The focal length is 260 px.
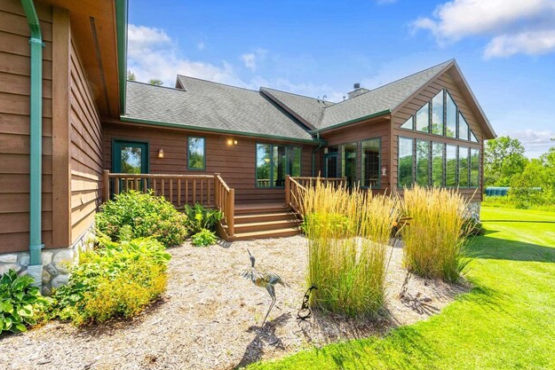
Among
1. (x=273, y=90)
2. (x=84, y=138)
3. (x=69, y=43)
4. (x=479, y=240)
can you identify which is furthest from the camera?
(x=273, y=90)

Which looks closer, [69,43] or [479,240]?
[69,43]

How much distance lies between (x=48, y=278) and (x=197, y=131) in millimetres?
5787

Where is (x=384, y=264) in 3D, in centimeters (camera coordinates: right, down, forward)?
(118, 88, 284)

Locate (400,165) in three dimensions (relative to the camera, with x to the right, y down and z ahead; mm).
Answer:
(3792, -603, 7971)

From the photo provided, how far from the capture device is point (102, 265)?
299 cm

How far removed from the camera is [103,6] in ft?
9.12

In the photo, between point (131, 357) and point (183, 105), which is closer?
point (131, 357)

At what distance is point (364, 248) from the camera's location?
2.79 m

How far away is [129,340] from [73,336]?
50 centimetres

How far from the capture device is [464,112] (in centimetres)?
984

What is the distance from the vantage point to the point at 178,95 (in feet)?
31.4

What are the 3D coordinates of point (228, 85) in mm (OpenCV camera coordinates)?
(-2307, -4696, 12099)

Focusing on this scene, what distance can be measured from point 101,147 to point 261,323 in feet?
21.2

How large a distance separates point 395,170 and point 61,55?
310 inches

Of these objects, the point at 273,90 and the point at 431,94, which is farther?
the point at 273,90

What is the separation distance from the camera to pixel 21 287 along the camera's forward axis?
243 cm

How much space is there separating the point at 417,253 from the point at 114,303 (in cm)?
398

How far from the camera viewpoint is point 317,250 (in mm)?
2806

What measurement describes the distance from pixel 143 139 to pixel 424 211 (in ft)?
23.6

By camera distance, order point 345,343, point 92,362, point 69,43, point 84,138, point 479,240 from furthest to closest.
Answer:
1. point 479,240
2. point 84,138
3. point 69,43
4. point 345,343
5. point 92,362

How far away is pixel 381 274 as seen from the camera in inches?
111

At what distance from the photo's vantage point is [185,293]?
10.2ft
